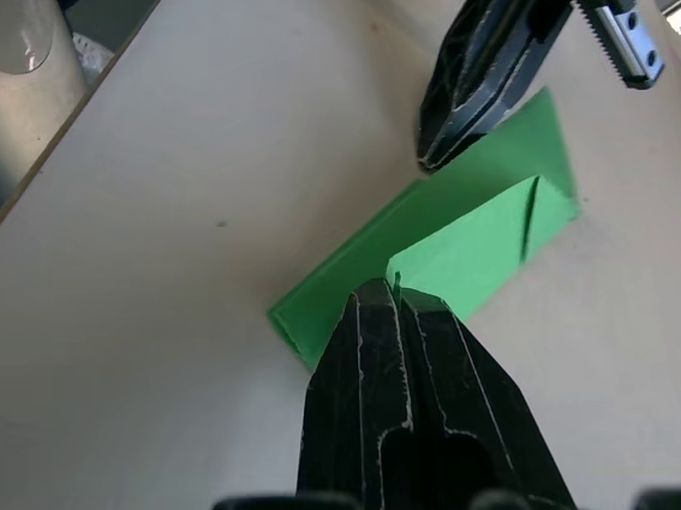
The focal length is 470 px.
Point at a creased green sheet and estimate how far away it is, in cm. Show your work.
Pixel: (475, 249)
Edges: (399, 196), (488, 297)
Apparent span = sqrt((488 - 399)^2 + (297 - 196)^2) = 135 px
Actual span: about 4.2 cm
Distance = focal length * actual span / apparent span = 470 * 4.2 / 135 = 14.6 cm
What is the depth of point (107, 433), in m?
0.083
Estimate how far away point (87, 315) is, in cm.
8.9
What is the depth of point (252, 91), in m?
0.132
